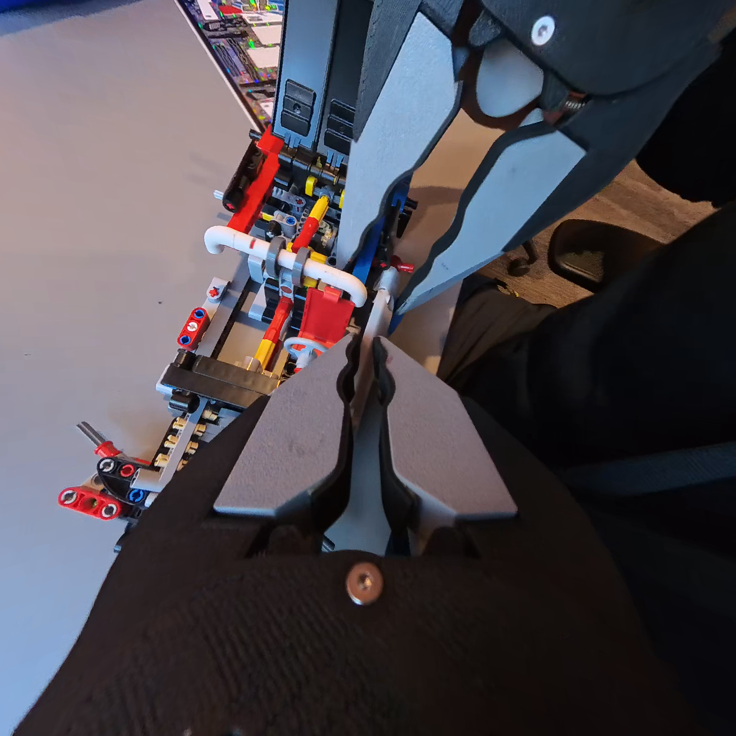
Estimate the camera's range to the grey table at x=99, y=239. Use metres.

About 0.184 metres

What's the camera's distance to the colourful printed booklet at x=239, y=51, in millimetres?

About 254 millimetres

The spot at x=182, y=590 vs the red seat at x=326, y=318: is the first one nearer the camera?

Yep

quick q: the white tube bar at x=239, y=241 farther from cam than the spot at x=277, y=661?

Yep

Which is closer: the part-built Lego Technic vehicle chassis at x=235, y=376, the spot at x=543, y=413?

The part-built Lego Technic vehicle chassis at x=235, y=376

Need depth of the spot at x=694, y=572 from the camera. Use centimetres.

About 10.9 centimetres

